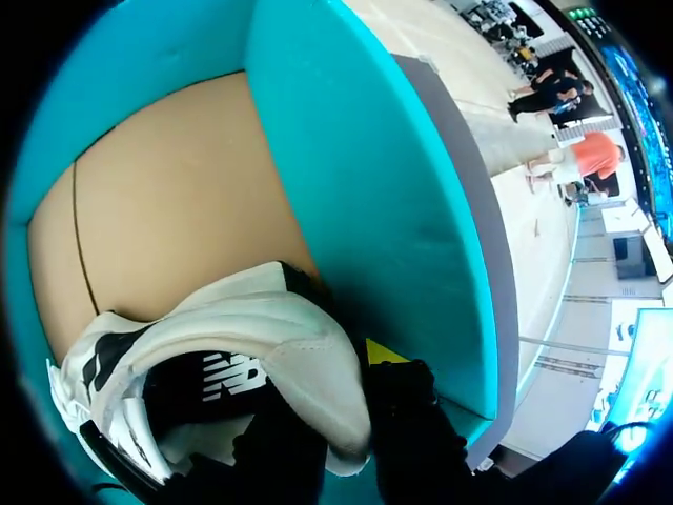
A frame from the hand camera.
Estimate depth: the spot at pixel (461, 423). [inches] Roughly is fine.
3 inches

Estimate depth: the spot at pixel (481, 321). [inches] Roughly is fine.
2 inches

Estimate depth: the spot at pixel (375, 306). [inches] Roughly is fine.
4 inches

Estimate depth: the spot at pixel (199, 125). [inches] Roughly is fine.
5 inches

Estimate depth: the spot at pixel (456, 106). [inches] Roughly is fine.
11 inches

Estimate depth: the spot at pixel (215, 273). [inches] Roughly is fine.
5 inches

